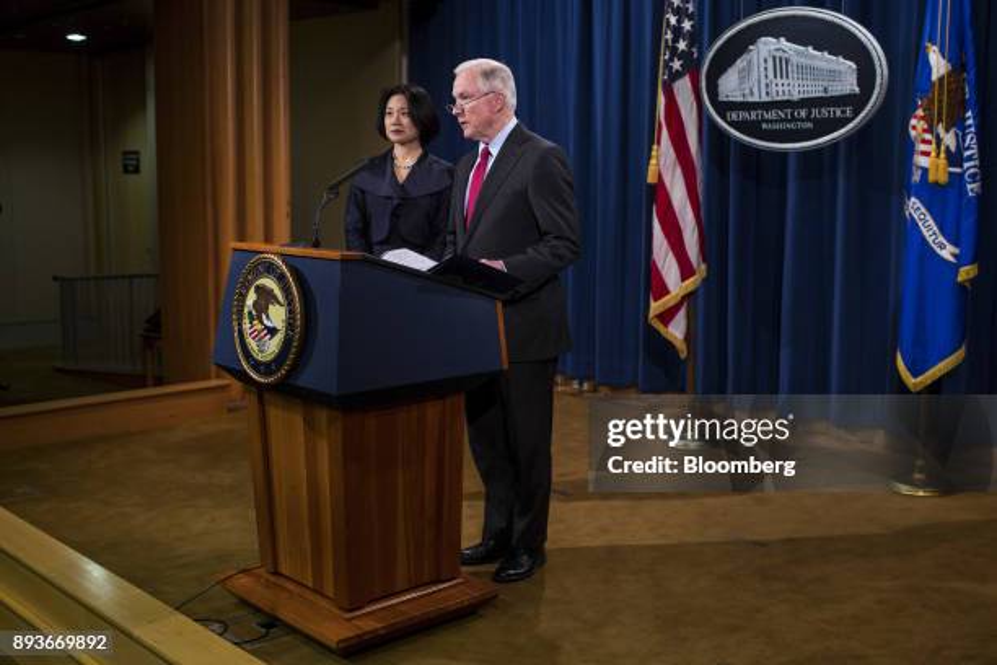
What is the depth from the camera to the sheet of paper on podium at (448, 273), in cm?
278.5
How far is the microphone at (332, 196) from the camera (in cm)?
278.7
